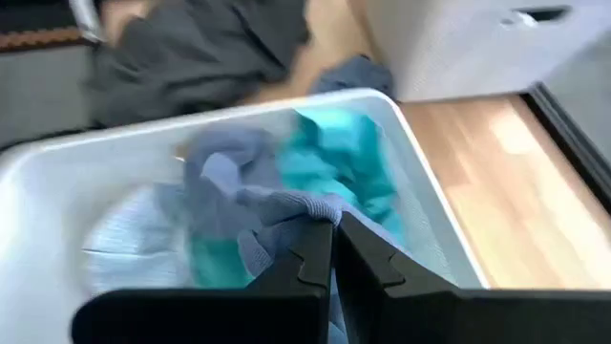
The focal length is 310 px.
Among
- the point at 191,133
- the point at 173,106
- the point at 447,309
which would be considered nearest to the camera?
the point at 447,309

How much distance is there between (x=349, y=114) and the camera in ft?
0.914

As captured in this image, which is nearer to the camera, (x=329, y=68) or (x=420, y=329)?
(x=420, y=329)

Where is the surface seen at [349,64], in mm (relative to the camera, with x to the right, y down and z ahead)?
(80, -189, 543)

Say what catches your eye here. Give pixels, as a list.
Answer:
- grey-blue garment [237, 182]

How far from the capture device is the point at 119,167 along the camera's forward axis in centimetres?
25.8

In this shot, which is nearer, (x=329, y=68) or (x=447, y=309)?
(x=447, y=309)

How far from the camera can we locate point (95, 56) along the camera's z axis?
1.738 feet

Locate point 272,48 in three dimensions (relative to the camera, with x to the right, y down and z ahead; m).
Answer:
(-0.053, -0.201, 0.502)

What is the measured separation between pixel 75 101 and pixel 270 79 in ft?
1.027

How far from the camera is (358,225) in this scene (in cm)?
8.6

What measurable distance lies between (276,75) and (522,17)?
13.69 inches

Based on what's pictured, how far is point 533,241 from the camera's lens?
0.454 metres

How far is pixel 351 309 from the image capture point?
0.084 m

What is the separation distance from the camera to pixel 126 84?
0.424m

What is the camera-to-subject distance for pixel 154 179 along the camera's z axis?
0.278m

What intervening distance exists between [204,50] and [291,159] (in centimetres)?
27.5

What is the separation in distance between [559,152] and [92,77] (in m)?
0.762
